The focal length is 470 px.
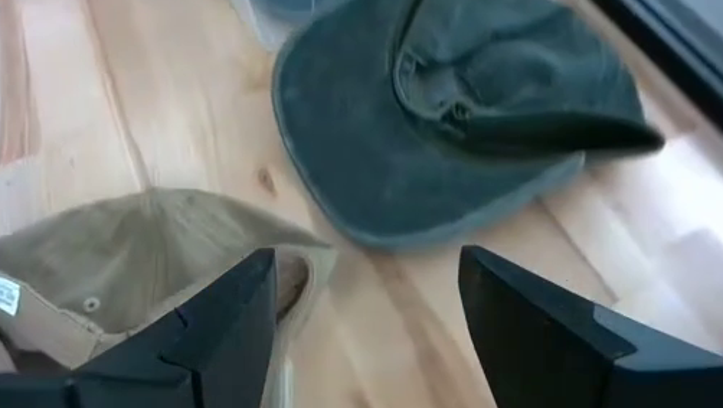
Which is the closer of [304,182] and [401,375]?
[401,375]

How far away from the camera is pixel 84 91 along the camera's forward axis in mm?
324

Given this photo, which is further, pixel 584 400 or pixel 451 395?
pixel 451 395

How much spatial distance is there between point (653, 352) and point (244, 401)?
0.062 m

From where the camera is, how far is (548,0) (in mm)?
333

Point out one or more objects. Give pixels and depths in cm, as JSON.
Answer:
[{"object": "tan hat", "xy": [92, 267], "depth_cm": 25.2}]

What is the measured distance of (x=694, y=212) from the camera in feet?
0.963

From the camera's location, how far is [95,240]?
25.4cm

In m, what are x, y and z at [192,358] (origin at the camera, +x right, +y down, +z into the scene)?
(-0.022, 0.020, 0.060)

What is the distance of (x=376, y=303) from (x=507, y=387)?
182 mm

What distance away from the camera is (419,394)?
0.247 m

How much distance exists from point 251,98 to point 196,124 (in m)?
0.042

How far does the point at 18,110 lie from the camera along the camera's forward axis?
0.316 m

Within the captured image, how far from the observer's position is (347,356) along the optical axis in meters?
0.254

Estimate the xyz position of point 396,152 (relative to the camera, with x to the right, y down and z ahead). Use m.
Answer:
(0.021, -0.032, 0.291)

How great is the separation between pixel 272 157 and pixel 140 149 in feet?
0.296

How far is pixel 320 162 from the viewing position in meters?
0.287

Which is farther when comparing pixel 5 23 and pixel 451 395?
pixel 5 23
